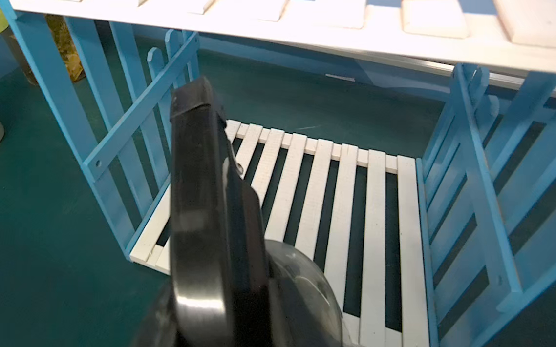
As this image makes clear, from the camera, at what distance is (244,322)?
7.8cm

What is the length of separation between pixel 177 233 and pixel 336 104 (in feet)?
1.622

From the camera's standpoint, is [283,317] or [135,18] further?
[135,18]

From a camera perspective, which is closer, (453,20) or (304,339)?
(304,339)

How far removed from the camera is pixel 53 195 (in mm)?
394

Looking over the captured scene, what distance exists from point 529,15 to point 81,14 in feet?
0.601

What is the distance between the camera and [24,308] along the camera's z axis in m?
0.313

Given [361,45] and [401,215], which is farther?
[401,215]

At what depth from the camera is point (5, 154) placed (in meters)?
0.432

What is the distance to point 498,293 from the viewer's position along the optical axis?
0.222m

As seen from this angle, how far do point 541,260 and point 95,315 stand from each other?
341 mm

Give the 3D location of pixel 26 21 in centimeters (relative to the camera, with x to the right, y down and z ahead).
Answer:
(-14.7, -8.2, 15.9)

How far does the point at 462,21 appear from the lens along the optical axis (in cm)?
12.2

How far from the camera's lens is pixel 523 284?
0.208 metres

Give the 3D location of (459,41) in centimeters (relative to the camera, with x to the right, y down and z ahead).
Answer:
(6.1, -4.3, 12.0)

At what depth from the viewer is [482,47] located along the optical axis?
0.393 ft

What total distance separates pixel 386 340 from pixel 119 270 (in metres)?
0.260
